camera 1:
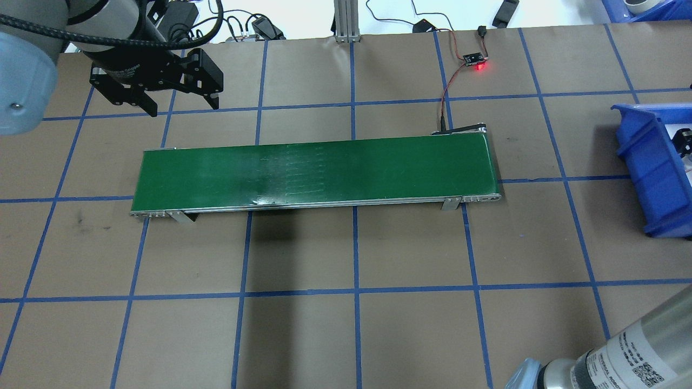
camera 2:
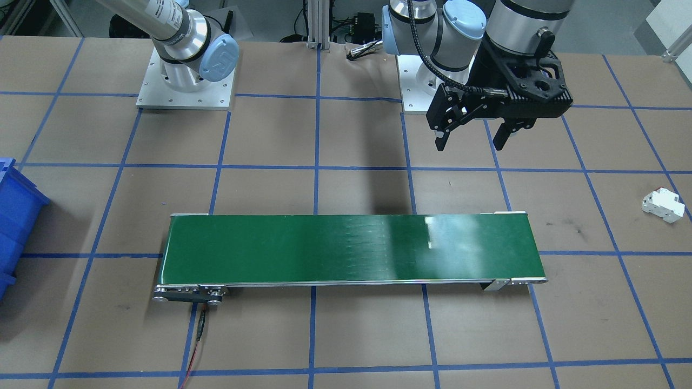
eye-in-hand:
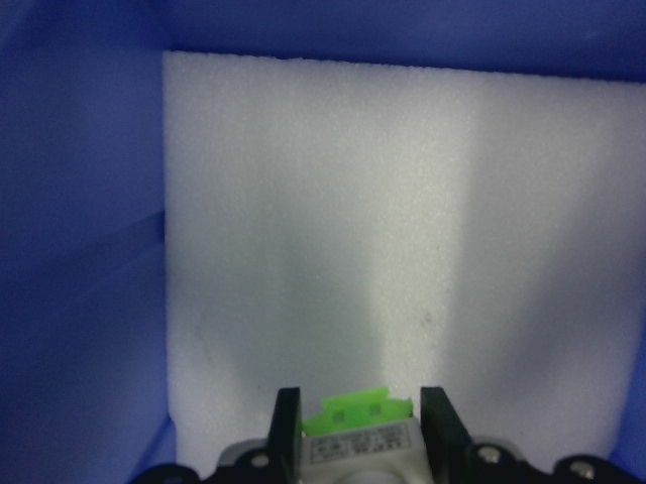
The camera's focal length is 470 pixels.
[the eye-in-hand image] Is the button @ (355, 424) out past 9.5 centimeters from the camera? yes
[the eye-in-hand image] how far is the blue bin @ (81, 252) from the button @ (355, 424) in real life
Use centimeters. 9.5 centimeters
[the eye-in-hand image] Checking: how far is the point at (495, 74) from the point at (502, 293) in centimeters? 8.4 centimeters
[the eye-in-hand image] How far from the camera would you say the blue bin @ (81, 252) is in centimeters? 12.9 centimeters
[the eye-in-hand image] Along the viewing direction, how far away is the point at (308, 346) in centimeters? 19.3 centimeters
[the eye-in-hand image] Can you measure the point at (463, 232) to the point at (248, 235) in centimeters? 8.4 centimeters
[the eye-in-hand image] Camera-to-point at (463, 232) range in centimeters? 18.1 centimeters
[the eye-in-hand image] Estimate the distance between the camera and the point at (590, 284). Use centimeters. 18.5 centimeters
